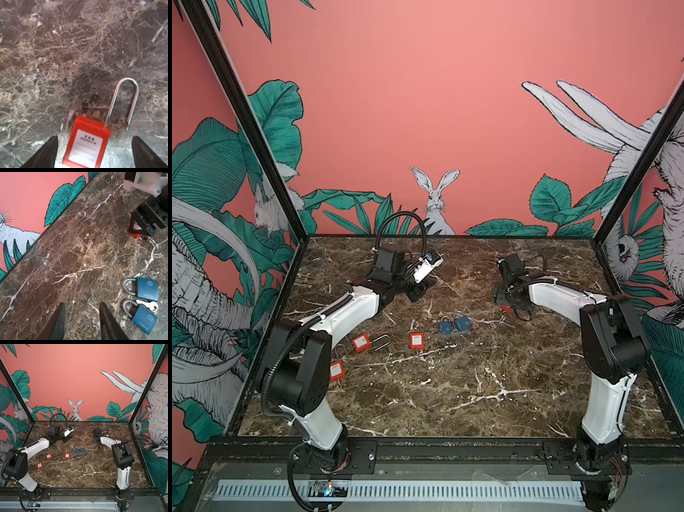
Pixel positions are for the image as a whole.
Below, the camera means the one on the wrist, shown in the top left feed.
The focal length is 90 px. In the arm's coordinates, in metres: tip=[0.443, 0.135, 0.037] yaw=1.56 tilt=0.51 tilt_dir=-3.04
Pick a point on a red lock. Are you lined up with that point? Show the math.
Red lock: pixel (87, 145)
Going straight down, the gripper lands at: (93, 139)
Error right in the picture: about -0.006 m
Error up in the picture: about -0.005 m
Picture right, in the arm's axes = (cos(yaw), sin(yaw)) = (cos(1.56), sin(1.56)) = (0.011, 1.000)
Picture up, in the arm's axes = (-sin(yaw), cos(yaw)) = (-1.000, 0.011)
Move = error right * picture right + error up * picture up = -0.006 * (0.011, 1.000) + (-0.005) * (-1.000, 0.011) = (0.005, -0.006) m
Goal = tip + move = (0.443, 0.135) + (0.005, -0.006) = (0.448, 0.129) m
Distance to move = sqrt(0.005^2 + (-0.006)^2) = 0.008 m
Lined up (within 0.02 m)? 0.008 < 0.02, so yes
